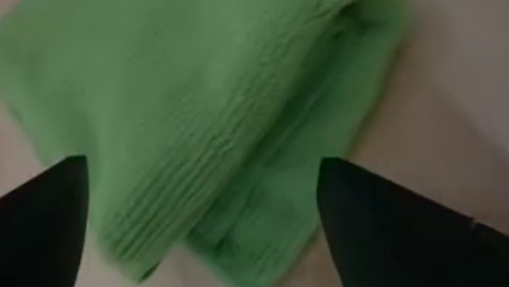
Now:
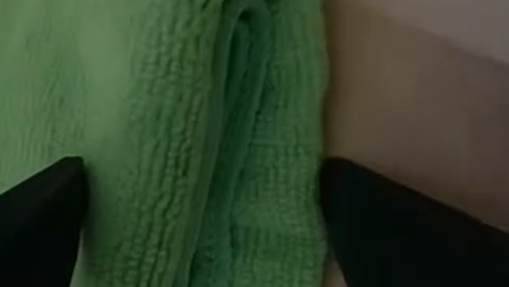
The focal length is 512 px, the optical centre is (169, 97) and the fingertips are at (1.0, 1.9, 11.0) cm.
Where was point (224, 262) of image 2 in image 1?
[237, 207]
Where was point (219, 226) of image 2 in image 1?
[245, 180]
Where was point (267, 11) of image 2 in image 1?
[354, 38]
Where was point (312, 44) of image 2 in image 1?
[374, 76]
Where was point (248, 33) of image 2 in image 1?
[332, 47]
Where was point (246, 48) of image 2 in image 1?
[325, 56]
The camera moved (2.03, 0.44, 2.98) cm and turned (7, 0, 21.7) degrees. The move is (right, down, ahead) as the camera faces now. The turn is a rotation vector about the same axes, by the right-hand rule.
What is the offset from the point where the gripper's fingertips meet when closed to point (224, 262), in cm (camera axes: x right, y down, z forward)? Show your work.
Same point in image 1: (237, 207)
Lens distortion: small
Without the rotation = (237, 207) rotated by (-7, 0, -21.7) degrees = (288, 238)
Disparity in x = 288 - 224 = 64 px
Pixels from centre = 288 - 169 = 119 px
Depth = (focal length * move right - pixels from centre * move ahead) / disparity = (512 * 2.03 - 119 * 2.98) / 64 = (1039.36 - 354.62) / 64 = 684.74 / 64 = 10.7 cm
Right of the camera = (x - centre x) * depth / focal length = (224 - 169) * 10.7 / 512 = 1.1 cm
Down from the camera = (y - centre y) * depth / focal length = (262 - 97) * 10.7 / 512 = 3.4 cm
From the fingertips = (right, down, depth) - fingertips = (1.1, 3.4, 10.7) - (1.0, 1.9, 11.0) = (0.1, 1.5, -0.3) cm
Between the fingers? maybe
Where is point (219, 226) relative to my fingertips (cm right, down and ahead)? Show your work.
Same point in image 1: (245, 180)
Lens distortion: small
Without the rotation = (245, 180) rotated by (-7, 0, -21.7) degrees = (285, 209)
Disparity in x = 285 - 219 = 66 px
Pixels from centre = 285 - 169 = 116 px
Depth = (focal length * move right - pixels from centre * move ahead) / disparity = (512 * 2.03 - 116 * 2.98) / 66 = (1039.36 - 345.68) / 66 = 693.68 / 66 = 10.5 cm
Right of the camera = (x - centre x) * depth / focal length = (219 - 169) * 10.5 / 512 = 1.0 cm
Down from the camera = (y - centre y) * depth / focal length = (226 - 97) * 10.5 / 512 = 2.6 cm
From the fingertips = (right, down, depth) - fingertips = (1.0, 2.6, 10.5) - (1.0, 1.9, 11.0) = (0.0, 0.7, -0.5) cm
Between the fingers? yes
